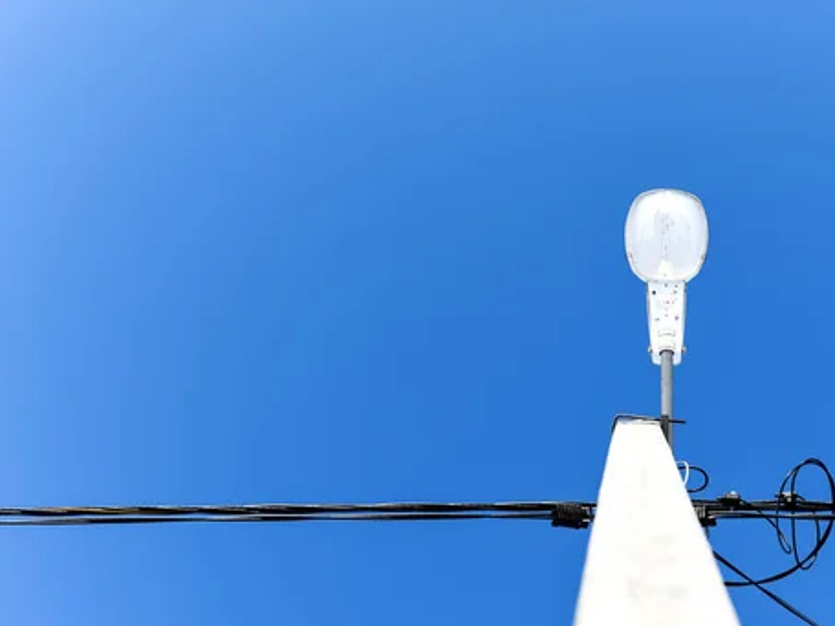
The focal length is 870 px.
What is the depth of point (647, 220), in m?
2.108
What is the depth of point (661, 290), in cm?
210.8
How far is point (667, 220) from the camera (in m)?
2.096
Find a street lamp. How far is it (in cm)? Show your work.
Pixel: (667, 271)
Endpoints: (665, 189), (671, 445)
Span in the image = sqrt((671 - 665)^2 + (445 - 189)^2) = 256 px
Actual span: about 62.0 cm
Depth = focal length * actual span / span in the image = 870 * 62.0 / 256 = 210.7 cm
